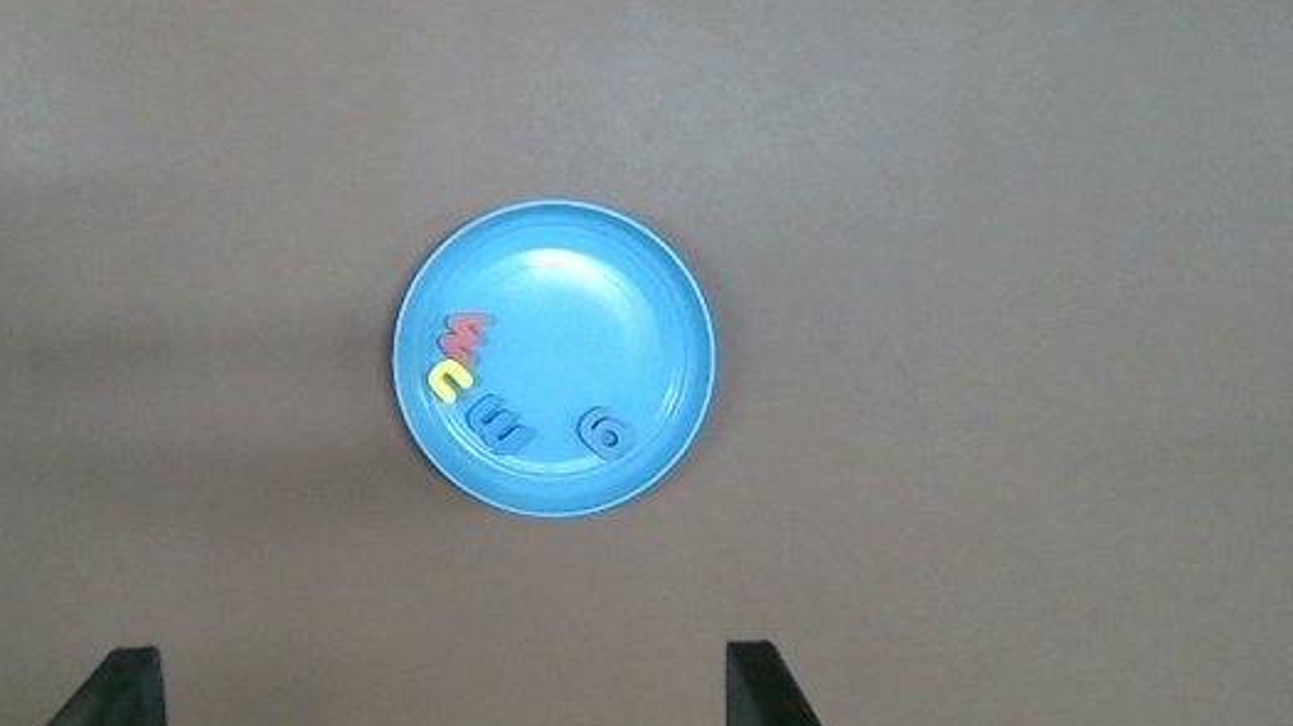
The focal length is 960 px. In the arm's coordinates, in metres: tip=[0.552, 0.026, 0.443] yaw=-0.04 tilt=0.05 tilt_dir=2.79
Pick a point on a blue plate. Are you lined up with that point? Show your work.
Blue plate: pixel (550, 331)
Where the gripper would land: (517, 334)
Error right in the picture: about 0.020 m
Error up in the picture: about 0.002 m
Picture right, in the arm's axes = (cos(yaw), sin(yaw)) = (cos(-0.04), sin(-0.04)) = (0.999, -0.040)
Picture up, in the arm's axes = (-sin(yaw), cos(yaw)) = (0.040, 0.999)
Move = error right * picture right + error up * picture up = 0.020 * (0.999, -0.040) + 0.002 * (0.040, 0.999) = (0.020, 0.001) m
New position = tip + move = (0.552, 0.026) + (0.020, 0.001) = (0.572, 0.027) m
Length of the move = sqrt(0.020^2 + 0.001^2) = 0.02002 m
Lined up (within 0.02 m)? 0.02002 >= 0.02, so no
